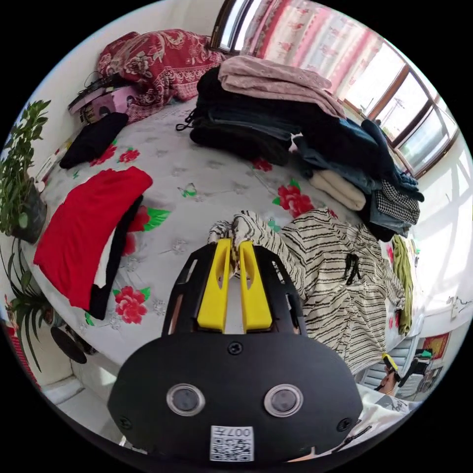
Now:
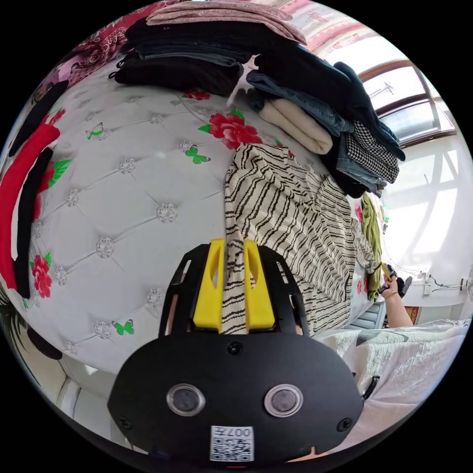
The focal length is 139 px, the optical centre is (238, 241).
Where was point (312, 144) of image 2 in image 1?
[350, 203]
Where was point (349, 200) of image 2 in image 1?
[381, 244]
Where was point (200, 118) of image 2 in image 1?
[271, 192]
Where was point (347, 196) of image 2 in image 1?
[379, 241]
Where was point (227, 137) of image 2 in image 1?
[292, 208]
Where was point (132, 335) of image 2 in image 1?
hidden
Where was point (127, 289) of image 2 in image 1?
[229, 320]
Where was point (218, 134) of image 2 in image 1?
[285, 206]
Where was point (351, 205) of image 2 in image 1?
[382, 248]
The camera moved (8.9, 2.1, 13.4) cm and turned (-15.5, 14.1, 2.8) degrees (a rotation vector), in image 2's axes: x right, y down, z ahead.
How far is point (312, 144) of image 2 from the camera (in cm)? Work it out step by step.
In image 1: (350, 203)
Lens distortion: too large to triangulate
Depth ≈ 38.1 cm
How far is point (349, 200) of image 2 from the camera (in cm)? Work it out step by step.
In image 1: (381, 244)
Lens distortion: too large to triangulate
Depth ≈ 55.6 cm
